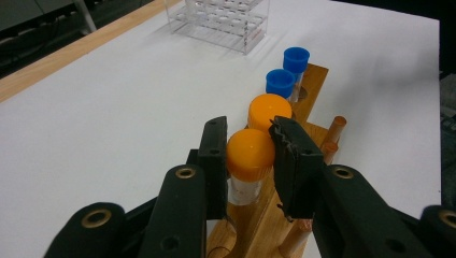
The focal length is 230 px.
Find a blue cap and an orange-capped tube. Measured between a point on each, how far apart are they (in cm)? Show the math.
Blue cap: at (297, 55), depth ≈ 15.4 cm
Orange-capped tube: at (270, 105), depth ≈ 9.9 cm
Offset in the image plane ≈ 4.8 cm
Depth offset = 15.4 - 9.9 = 5.5 cm
Total distance = √(offset in the image plane² + depth offset²) = √(4.8² + 5.5²) = 7.3 cm
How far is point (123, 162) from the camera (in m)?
0.243
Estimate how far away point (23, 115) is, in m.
0.294
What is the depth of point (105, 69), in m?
0.356
